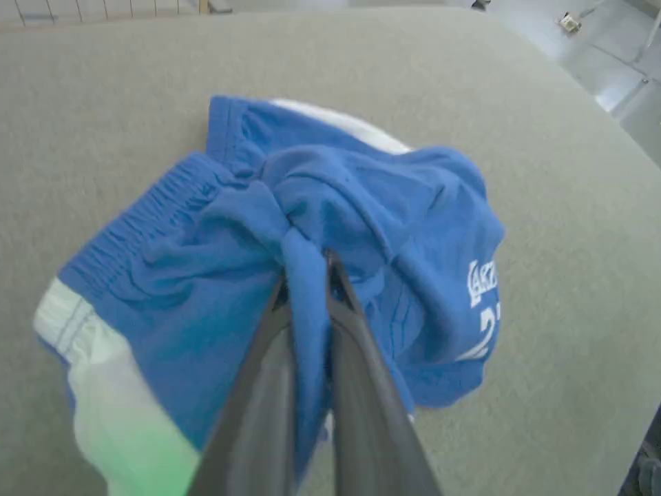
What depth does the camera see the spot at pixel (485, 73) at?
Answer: Maybe 37.6 cm.
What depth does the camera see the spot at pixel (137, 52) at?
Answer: Maybe 20.8 cm.
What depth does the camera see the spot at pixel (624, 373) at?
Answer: Maybe 26.4 cm.
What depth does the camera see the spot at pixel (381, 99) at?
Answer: Maybe 27.8 cm.
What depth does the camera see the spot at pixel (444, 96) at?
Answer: Maybe 31.7 cm.
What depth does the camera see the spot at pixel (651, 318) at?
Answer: Maybe 30.1 cm.
